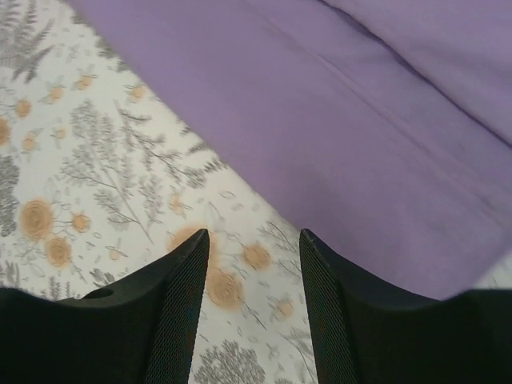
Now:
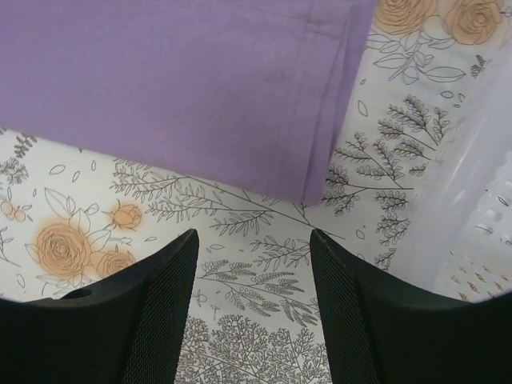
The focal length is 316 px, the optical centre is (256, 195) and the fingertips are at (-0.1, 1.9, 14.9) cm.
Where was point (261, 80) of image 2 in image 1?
[423, 222]
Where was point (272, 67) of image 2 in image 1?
[437, 218]
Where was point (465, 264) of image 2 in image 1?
out of view
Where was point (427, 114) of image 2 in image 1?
out of view
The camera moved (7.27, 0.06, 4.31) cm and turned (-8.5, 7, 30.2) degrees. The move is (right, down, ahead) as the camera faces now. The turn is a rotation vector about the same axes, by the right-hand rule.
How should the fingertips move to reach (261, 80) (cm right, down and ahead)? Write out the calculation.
Match in image 1: (423, 222)
Lens distortion: small
Corrected for the turn = (423, 222) rotated by (8.5, -7, -30.2) degrees = (360, 102)
Shift in x = 360 − 261 = 99 px
Pixels from centre = 360 − 256 = 104 px
Depth = (focal length × move right − pixels from centre × move ahead) / shift = (316 × 7.27 − 104 × 4.31) / 99 = (2297.32 − 448.24) / 99 = 1849.08 / 99 = 18.7 cm
Right of the camera = (x − centre x) × depth / focal length = (261 − 256) × 18.7 / 316 = 0.3 cm
Down from the camera = (y − centre y) × depth / focal length = (80 − 195) × 18.7 / 316 = -6.8 cm
From the fingertips = (right, down, depth) − fingertips = (0.3, -6.8, 18.7) − (-0.1, 1.9, 14.9) = (0.4, -8.7, 3.8) cm
If I closed now, would that point be between the fingertips? no
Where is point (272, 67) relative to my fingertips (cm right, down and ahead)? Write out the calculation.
Match in image 1: (437, 218)
Lens distortion: small
Corrected for the turn = (437, 218) rotated by (8.5, -7, -30.2) degrees = (369, 92)
Shift in x = 369 − 272 = 97 px
Pixels from centre = 369 − 256 = 113 px
Depth = (focal length × move right − pixels from centre × move ahead) / shift = (316 × 7.27 − 113 × 4.31) / 97 = (2297.32 − 487.03) / 97 = 1810.29 / 97 = 18.7 cm
Right of the camera = (x − centre x) × depth / focal length = (272 − 256) × 18.7 / 316 = 0.9 cm
Down from the camera = (y − centre y) × depth / focal length = (67 − 195) × 18.7 / 316 = -7.6 cm
From the fingertips = (right, down, depth) − fingertips = (0.9, -7.6, 18.7) − (-0.1, 1.9, 14.9) = (1.0, -9.5, 3.8) cm
If I closed now, would that point be between the fingertips? no
